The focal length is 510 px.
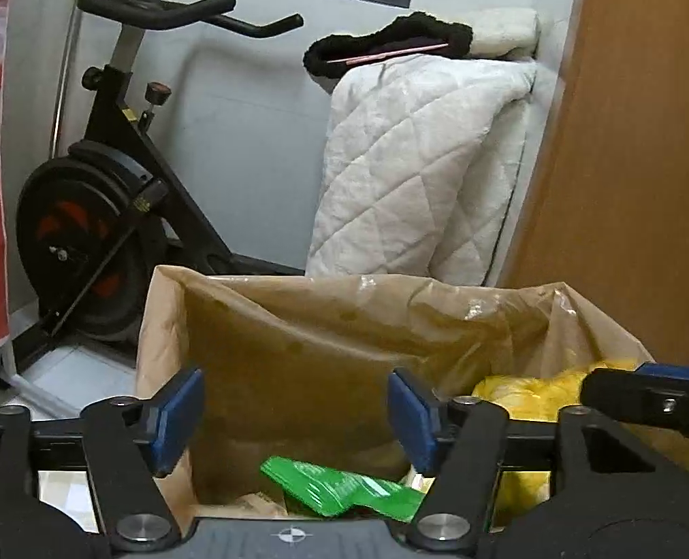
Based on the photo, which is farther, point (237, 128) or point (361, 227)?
point (237, 128)

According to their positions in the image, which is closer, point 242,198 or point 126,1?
point 126,1

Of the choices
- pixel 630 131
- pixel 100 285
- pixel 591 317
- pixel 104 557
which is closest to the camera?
pixel 104 557

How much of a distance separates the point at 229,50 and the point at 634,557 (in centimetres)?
127.5

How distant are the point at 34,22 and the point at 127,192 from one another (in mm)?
579

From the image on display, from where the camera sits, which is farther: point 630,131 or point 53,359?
point 53,359

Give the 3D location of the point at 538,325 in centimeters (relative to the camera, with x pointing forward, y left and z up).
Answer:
(36.5, -14.4, -3.5)

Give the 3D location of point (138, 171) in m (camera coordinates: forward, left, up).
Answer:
(1.000, 0.425, 0.224)

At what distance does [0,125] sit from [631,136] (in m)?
0.972

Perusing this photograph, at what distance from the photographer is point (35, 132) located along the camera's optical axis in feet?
3.812

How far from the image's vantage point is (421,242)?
729 mm

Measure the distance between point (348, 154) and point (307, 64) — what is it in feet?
0.849

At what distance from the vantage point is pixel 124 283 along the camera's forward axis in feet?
3.678

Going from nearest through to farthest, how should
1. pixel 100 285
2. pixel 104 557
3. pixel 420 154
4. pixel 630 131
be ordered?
pixel 104 557
pixel 630 131
pixel 420 154
pixel 100 285

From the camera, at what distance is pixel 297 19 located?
1024 millimetres

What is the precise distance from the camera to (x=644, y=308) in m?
0.565

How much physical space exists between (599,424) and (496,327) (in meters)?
0.270

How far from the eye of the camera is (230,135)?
4.022 feet

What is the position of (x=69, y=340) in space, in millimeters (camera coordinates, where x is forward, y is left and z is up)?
(1257, 738, -172)

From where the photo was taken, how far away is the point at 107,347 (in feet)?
4.171

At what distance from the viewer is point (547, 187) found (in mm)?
559

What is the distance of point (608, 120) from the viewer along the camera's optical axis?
0.512 m

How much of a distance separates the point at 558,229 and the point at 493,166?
18.3 centimetres
